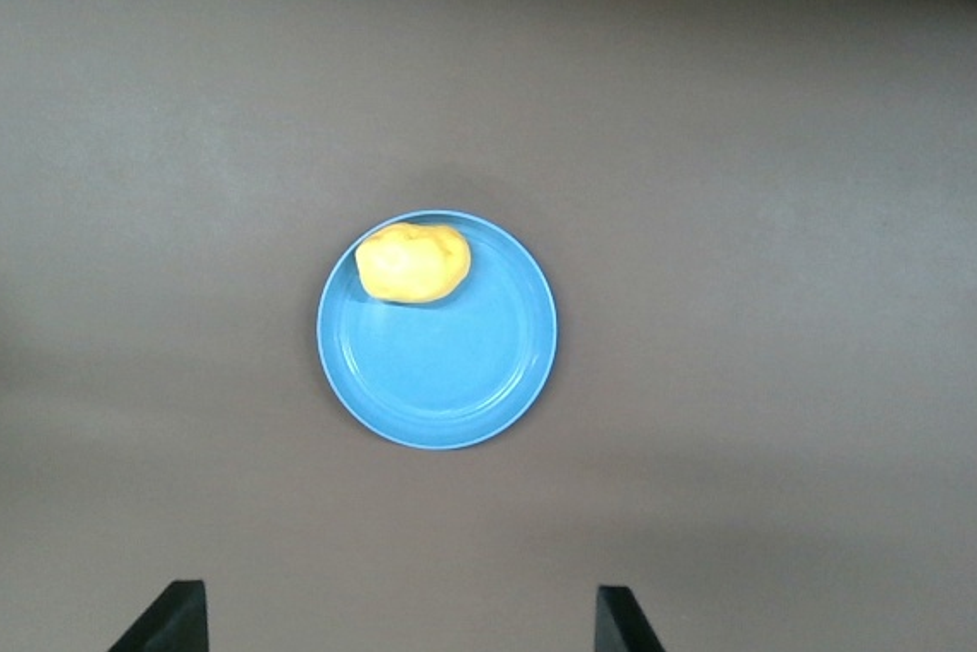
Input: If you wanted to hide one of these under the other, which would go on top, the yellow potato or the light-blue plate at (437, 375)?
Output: the light-blue plate
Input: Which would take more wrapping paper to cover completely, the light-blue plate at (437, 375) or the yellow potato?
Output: the light-blue plate
